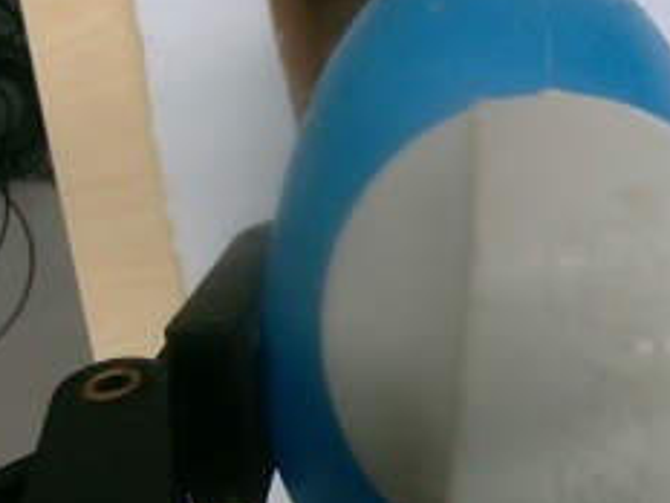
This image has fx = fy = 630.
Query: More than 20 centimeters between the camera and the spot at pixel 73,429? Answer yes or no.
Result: no
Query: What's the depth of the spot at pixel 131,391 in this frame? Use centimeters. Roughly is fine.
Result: Its depth is about 7 centimeters.
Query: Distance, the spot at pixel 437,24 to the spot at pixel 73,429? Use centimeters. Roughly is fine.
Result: My estimate is 6 centimeters.
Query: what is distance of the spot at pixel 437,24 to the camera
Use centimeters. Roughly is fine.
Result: Depth: 8 centimeters.
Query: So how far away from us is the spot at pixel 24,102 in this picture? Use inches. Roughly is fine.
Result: That's 47 inches.
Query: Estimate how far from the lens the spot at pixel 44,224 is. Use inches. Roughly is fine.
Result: About 48 inches from the camera.
